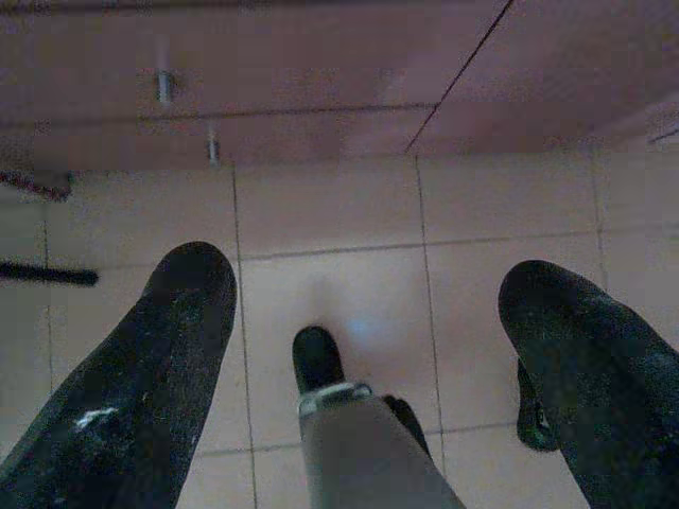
Query: The spot at <213, 229> is how far from the camera? Use a full sentence.
Result: From the viewpoint of this photo, the spot at <213, 229> is 67.0cm away.
Query: The spot at <156, 423> and the spot at <516, 240>: which one is nearer to the camera? Use a full sentence.
Result: Weighing the spot at <156, 423> against the spot at <516, 240> for camera distance, the nearer is the spot at <156, 423>.
Query: How far is the spot at <231, 16> from where the picture was taken? Use a full sentence.
Result: The spot at <231, 16> appears at a camera distance of 30.0cm.
Query: Give the depth of the spot at <106, 297> relative to the camera. Use a full sentence.
Result: The spot at <106, 297> is at a depth of 65.4cm.
Query: How far does the camera sit from the spot at <534, 321>? Use a full sentence.
Result: From the look of it, the spot at <534, 321> is 8.8cm from the camera.
Query: For this image, determine the depth of the spot at <184, 266>. Use a full sentence.
Result: Looking through the camera, the spot at <184, 266> is about 8.6cm away.
Query: What distance is there between the spot at <213, 229> and the spot at <516, 240>? Use a full sentence.
Result: The 3D distance between the spot at <213, 229> and the spot at <516, 240> comes to 48.1cm.
